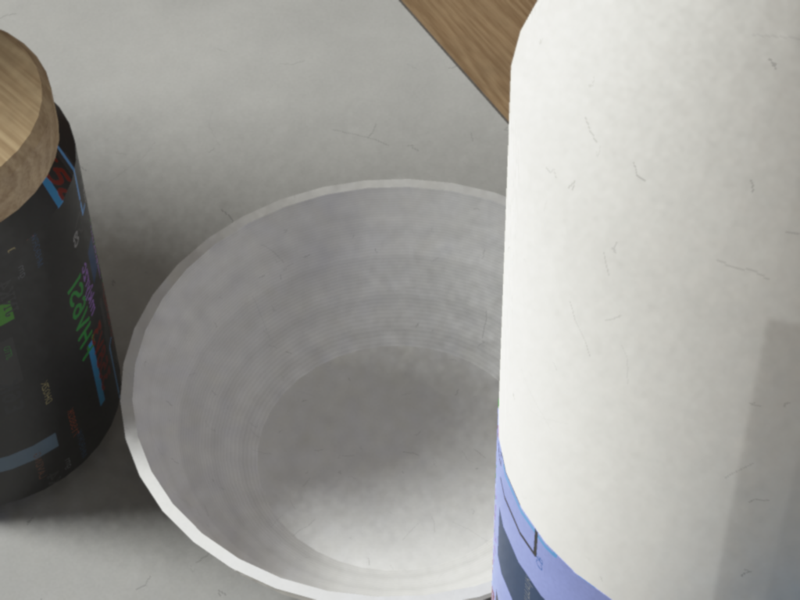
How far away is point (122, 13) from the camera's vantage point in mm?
642

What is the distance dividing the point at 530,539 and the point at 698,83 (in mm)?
106

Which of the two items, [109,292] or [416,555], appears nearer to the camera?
[416,555]

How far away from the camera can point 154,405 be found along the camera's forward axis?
0.498m

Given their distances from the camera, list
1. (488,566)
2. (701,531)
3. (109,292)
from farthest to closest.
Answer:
1. (109,292)
2. (488,566)
3. (701,531)

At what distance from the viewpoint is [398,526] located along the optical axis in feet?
1.649

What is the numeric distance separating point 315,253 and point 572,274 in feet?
0.905

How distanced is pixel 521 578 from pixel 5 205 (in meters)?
0.167

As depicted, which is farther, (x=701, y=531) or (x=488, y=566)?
(x=488, y=566)

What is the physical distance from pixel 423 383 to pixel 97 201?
0.401 feet

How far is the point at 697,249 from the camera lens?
24.8 centimetres

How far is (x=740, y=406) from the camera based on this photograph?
0.262m

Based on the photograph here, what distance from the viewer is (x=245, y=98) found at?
0.614 m

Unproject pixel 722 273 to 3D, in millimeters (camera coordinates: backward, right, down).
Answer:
(-248, 41, -3)

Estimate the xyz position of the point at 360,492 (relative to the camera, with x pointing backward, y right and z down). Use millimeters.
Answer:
(-510, -10, 50)

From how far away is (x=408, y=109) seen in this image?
0.610 m

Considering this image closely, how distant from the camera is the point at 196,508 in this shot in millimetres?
484
